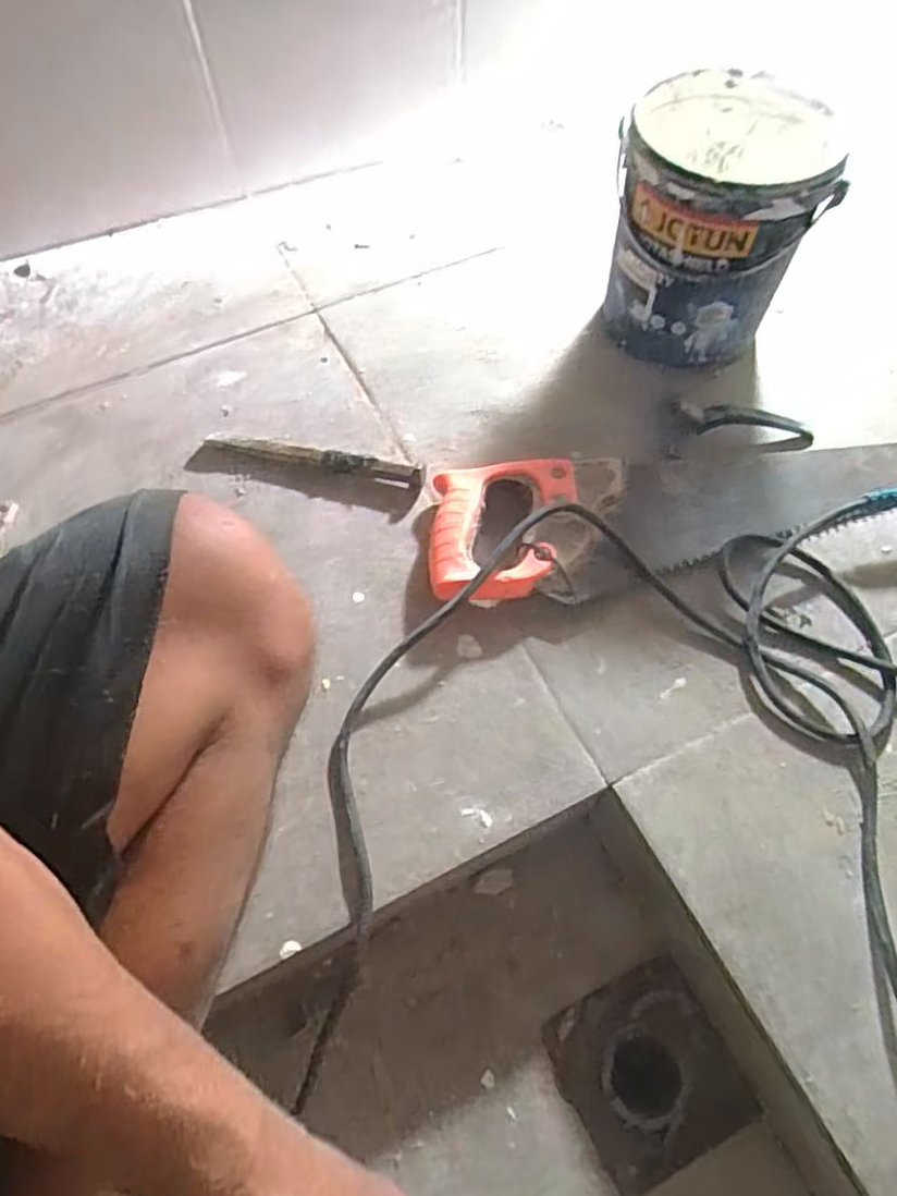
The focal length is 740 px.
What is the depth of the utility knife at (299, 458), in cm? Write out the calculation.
Edge pixels: (206, 439), (423, 477)
Actual size parallel to the image plane ≈ 17.6 cm
Size in the image = sqrt((423 - 206)^2 + (477 - 439)^2) = 220 px
Depth = focal length * actual size / size in the image = 740 * 17.6 / 220 = 59.2 cm
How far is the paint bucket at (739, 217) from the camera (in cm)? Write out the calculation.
Edge pixels: (720, 68), (720, 366)
Actual size parallel to the image plane ≈ 24.7 cm
Size in the image = 366 - 68 = 298 px
Depth = focal length * actual size / size in the image = 740 * 24.7 / 298 = 61.3 cm
